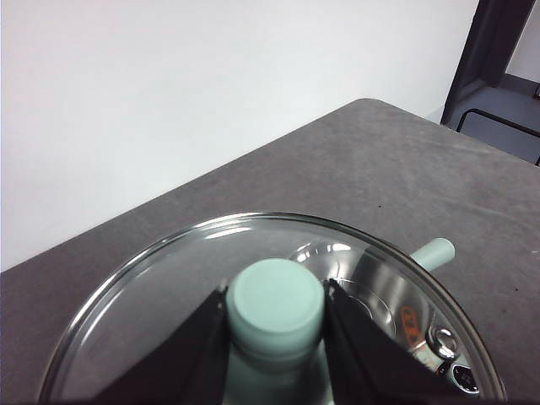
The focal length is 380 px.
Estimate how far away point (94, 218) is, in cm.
63.0
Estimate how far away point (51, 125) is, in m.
0.507
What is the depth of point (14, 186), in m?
0.512
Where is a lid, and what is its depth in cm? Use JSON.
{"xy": [147, 297], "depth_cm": 15.8}
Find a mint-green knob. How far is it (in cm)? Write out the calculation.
Location: (276, 297)
Endpoints: (271, 363), (277, 258)
Apparent size = √((277 - 271)² + (363 - 258)²) = 105 px
Actual size ≈ 3.0 cm
Depth = focal length · actual size / apparent size = 380 · 3.0 / 105 = 10.9 cm
